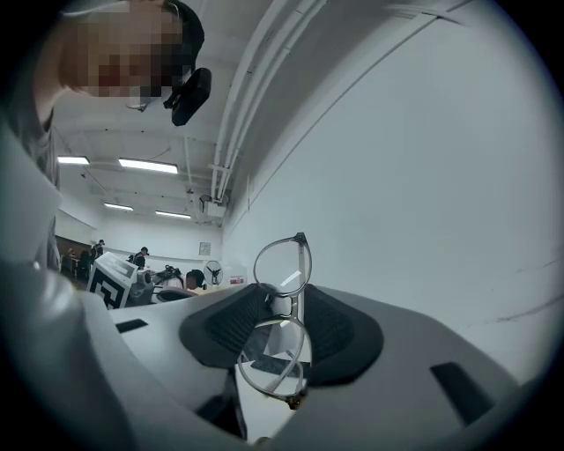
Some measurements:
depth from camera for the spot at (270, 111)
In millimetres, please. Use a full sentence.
From the viewpoint of this photo, the spot at (270, 111) is 1673 millimetres away.
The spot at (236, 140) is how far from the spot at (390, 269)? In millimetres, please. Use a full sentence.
distance from the spot at (390, 269) to the spot at (236, 140) is roughly 1763 millimetres
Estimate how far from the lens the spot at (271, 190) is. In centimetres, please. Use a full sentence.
The camera sees the spot at (271, 190) at a depth of 121.9 centimetres.
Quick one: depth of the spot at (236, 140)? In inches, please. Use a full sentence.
In this image, the depth of the spot at (236, 140) is roughly 54.6 inches.
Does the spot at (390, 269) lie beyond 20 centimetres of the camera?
Yes.
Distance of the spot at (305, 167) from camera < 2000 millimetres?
Yes.
